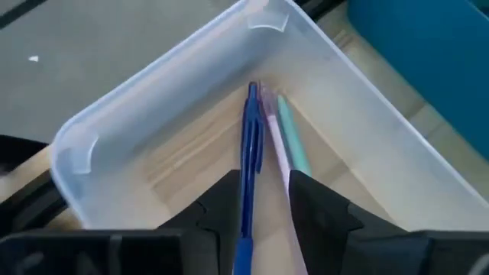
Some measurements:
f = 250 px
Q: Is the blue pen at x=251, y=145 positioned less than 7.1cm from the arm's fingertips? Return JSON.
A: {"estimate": true}
